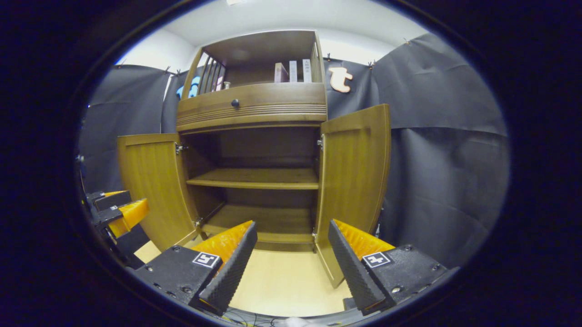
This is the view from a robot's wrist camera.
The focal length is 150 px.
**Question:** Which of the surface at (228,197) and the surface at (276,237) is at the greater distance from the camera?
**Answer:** surface at (228,197)

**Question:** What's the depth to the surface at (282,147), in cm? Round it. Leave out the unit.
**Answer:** 71

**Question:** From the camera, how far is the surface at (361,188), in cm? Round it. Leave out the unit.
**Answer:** 21

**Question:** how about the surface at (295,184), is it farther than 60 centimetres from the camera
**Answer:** No

